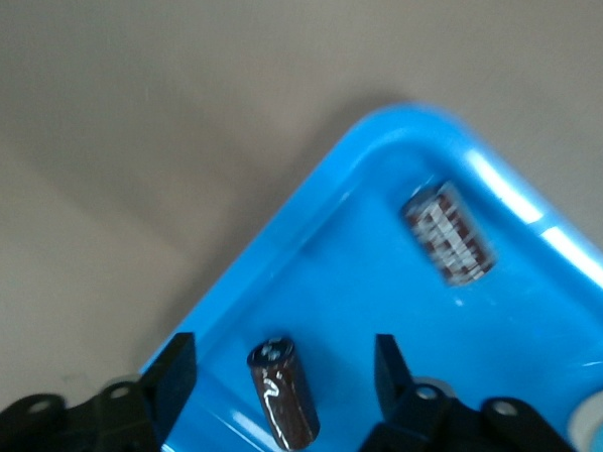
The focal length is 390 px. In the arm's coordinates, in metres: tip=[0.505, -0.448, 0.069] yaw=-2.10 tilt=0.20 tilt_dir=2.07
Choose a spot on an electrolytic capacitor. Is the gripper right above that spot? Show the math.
Electrolytic capacitor: pixel (283, 392)
Where the gripper would land: (303, 288)
Gap right in the image ≈ -0.011 m
Gap up in the image ≈ -0.057 m
Image right, in the arm's axes = (cos(yaw), sin(yaw)) = (cos(-2.10), sin(-2.10)) = (-0.505, -0.863)
Image up, in the arm's axes = (-sin(yaw), cos(yaw)) = (0.863, -0.505)
Move = gap right * image right + gap up * image up = -0.011 * (-0.505, -0.863) + (-0.057) * (0.863, -0.505) = (-0.044, 0.038) m
Target = tip + move = (0.505, -0.448) + (-0.044, 0.038) = (0.461, -0.410) m
Distance to move = sqrt((-0.044)^2 + 0.038^2) = 0.058 m
Lined up (within 0.02 m)? 0.058 >= 0.02, so no
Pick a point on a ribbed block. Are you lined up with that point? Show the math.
Ribbed block: pixel (449, 232)
Where the gripper would land: (303, 288)
Gap right in the image ≈ 0.075 m
Gap up in the image ≈ 0.045 m
Image right, in the arm's axes = (cos(yaw), sin(yaw)) = (cos(-2.10), sin(-2.10)) = (-0.505, -0.863)
Image up, in the arm's axes = (-sin(yaw), cos(yaw)) = (0.863, -0.505)
Move = gap right * image right + gap up * image up = 0.075 * (-0.505, -0.863) + 0.045 * (0.863, -0.505) = (0.001, -0.087) m
Target = tip + move = (0.505, -0.448) + (0.001, -0.087) = (0.506, -0.535) m
Distance to move = sqrt(0.001^2 + (-0.087)^2) = 0.087 m
Lined up (within 0.02 m)? 0.087 >= 0.02, so no
